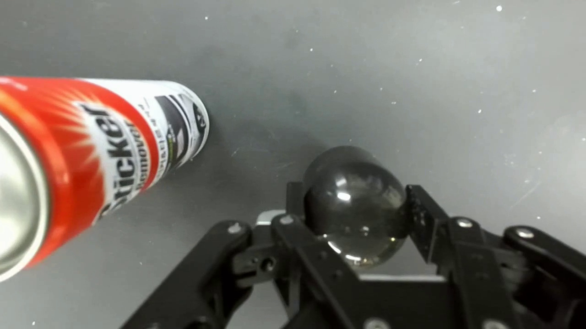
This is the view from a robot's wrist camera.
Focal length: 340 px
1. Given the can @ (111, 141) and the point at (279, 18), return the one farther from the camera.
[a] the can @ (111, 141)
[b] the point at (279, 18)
b
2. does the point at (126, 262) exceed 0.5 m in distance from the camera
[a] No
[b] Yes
a
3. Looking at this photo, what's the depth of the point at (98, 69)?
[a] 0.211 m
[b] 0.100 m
a
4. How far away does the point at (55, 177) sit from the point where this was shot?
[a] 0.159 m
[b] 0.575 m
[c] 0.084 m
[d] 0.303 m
c
